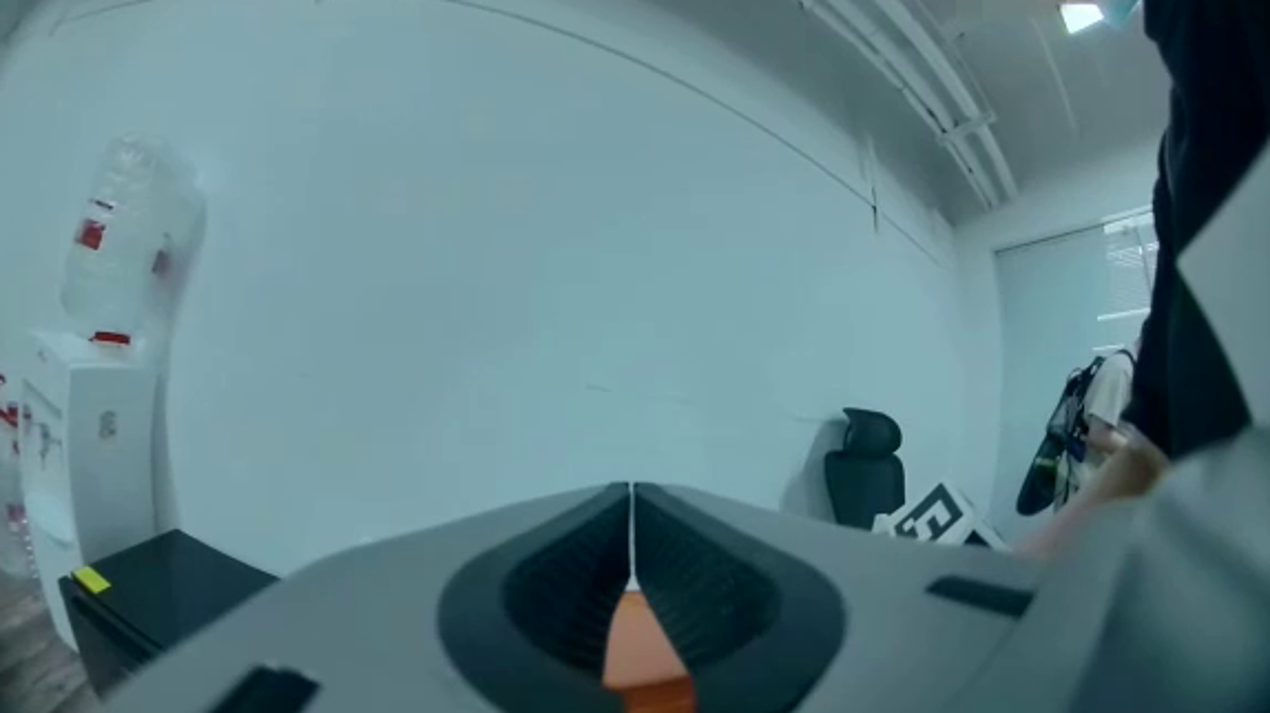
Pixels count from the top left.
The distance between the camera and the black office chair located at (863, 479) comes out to 100 centimetres.
